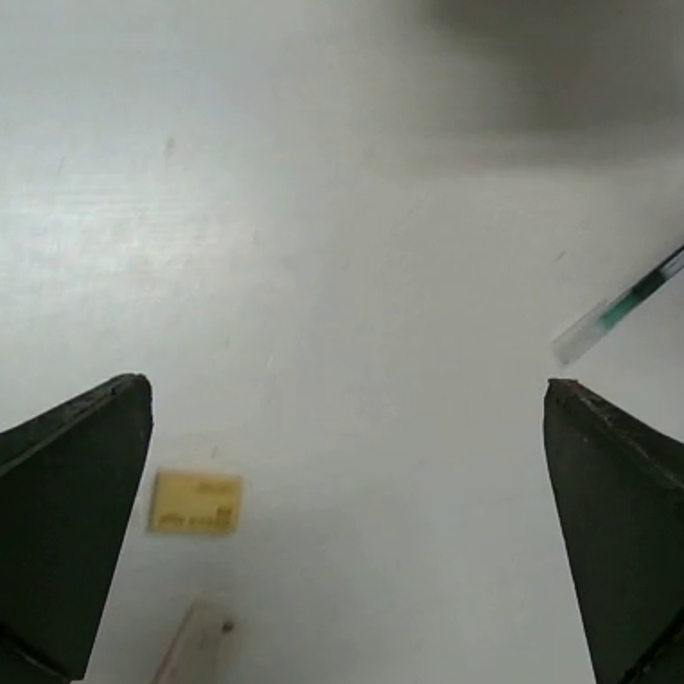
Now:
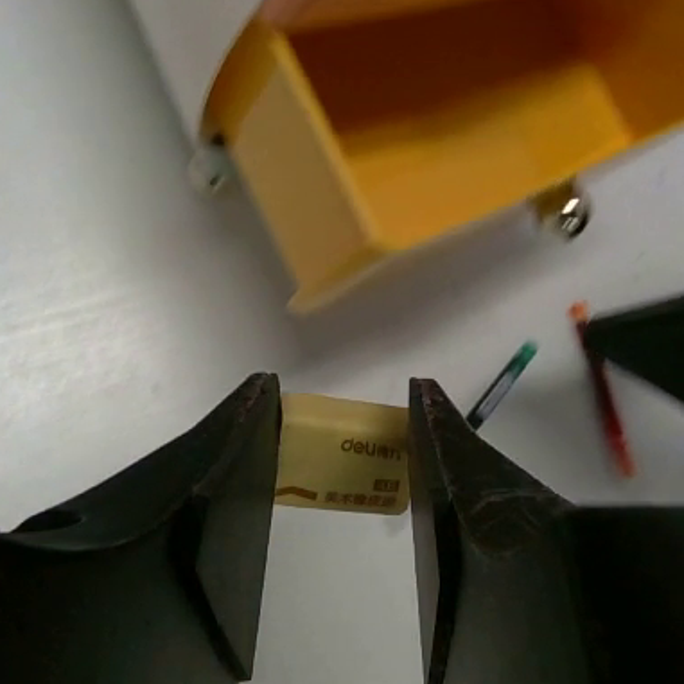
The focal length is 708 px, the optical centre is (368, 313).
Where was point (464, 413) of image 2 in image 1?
[646, 269]
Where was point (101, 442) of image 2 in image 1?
[312, 187]
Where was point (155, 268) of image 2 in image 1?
[387, 35]
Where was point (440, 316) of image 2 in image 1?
[640, 167]
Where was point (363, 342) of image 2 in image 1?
[566, 168]
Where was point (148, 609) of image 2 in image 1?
on the gripper
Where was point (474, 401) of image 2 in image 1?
[658, 259]
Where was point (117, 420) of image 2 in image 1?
[330, 171]
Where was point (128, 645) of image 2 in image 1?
on the gripper
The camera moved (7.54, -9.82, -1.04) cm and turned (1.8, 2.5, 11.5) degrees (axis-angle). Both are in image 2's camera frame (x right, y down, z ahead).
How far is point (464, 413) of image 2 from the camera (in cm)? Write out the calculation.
In image 1: (646, 269)
Lens distortion: small
Without the rotation = (646, 269) rotated by (-1.8, -2.5, -11.5) degrees = (599, 241)
Shift in y = 241 - 413 = -172 px
Pixels from centre = 241 - 313 = -72 px
Depth = (focal length * move down - pixels from centre * move ahead) / shift = (708 * (-9.82) - (-72) * (-1.04)) / (-172) = (-6952.56 - 74.88) / (-172) = -7027.44 / (-172) = 40.9 cm
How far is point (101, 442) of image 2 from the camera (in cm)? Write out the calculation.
In image 1: (312, 187)
Lens distortion: small
Without the rotation = (312, 187) rotated by (-1.8, -2.5, -11.5) degrees = (259, 226)
Shift in y = 226 - 442 = -216 px
Pixels from centre = 226 - 313 = -87 px
Depth = (focal length * move down - pixels from centre * move ahead) / shift = (708 * (-9.82) - (-87) * (-1.04)) / (-216) = (-6952.56 - 90.48) / (-216) = -7043.04 / (-216) = 32.6 cm
